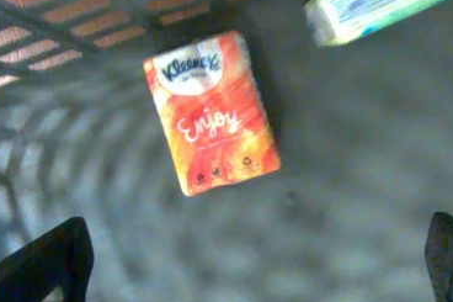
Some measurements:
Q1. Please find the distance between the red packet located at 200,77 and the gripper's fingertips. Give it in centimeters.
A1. 12.3 centimetres in a straight line.

